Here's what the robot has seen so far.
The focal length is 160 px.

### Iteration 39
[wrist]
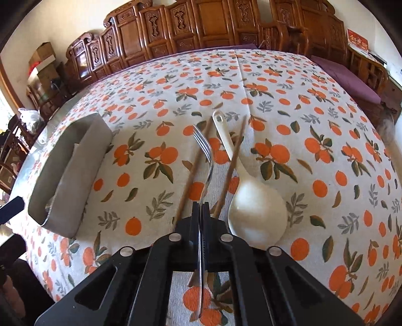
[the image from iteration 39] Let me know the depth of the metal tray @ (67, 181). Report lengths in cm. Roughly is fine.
15

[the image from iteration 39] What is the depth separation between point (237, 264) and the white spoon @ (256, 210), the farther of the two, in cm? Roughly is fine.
6


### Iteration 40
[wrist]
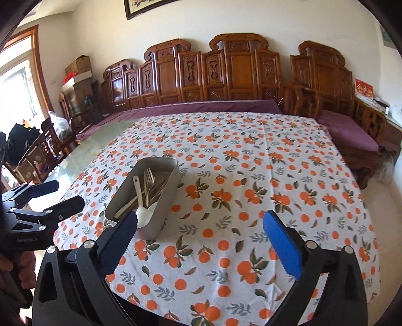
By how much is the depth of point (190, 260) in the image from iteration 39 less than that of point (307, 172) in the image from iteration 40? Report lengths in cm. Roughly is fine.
29

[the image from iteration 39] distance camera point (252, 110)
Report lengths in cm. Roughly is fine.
22

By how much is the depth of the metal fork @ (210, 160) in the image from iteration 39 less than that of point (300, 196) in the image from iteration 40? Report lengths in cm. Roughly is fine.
13

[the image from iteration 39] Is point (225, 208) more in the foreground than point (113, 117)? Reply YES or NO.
YES

